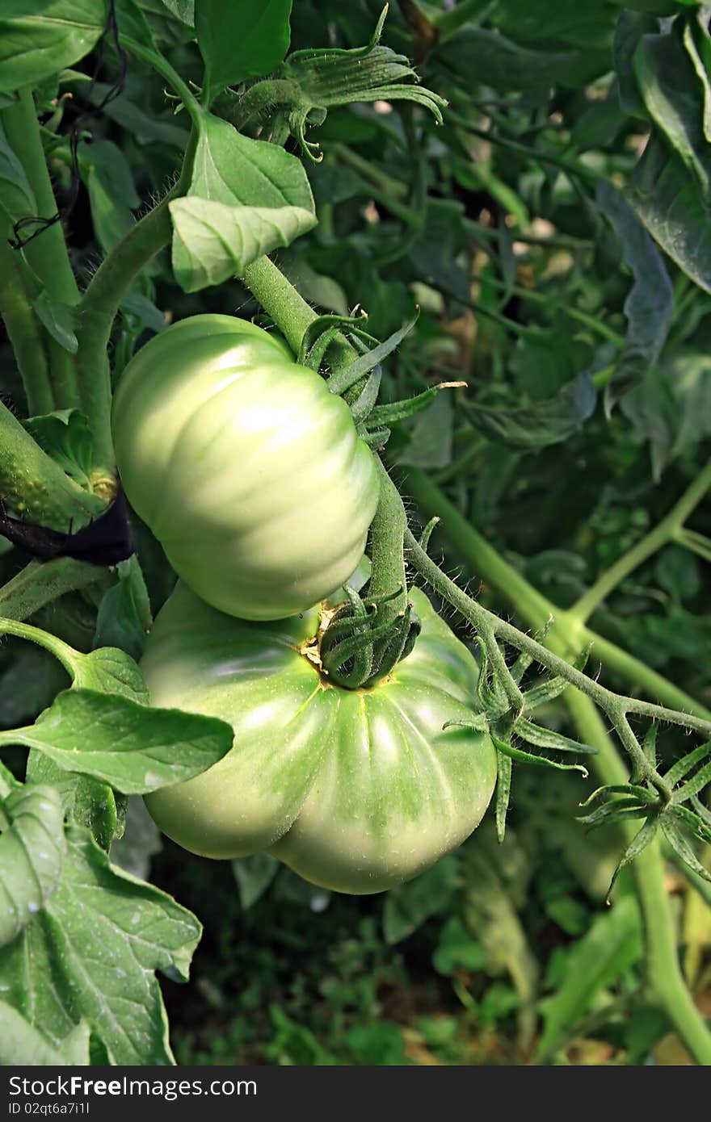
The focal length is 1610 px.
Question: I want to know how far the green calyx seen at 331,88 is from the camera. In m, please.
Answer: Roughly 0.419 m from the viewpoint.

Question: I want to know how far the green leaf seen at 639,299 is from the camera. In m, please.
Answer: Roughly 0.601 m from the viewpoint.

Question: I want to know how far the plant branch seen at 108,307 is from the camera. In m, please.
Answer: Roughly 0.437 m from the viewpoint.

Question: I want to know how far the unripe tomato seen at 321,750 is from the camera. In m, please.
Answer: Roughly 0.438 m from the viewpoint.

Question: I want to know how far the point at 321,706 is from the camera. In m, please.
Answer: Roughly 0.443 m from the viewpoint.

Question: I want to know how far the point at 373,792 is from the camera. In m, please.
Answer: Roughly 0.437 m from the viewpoint.

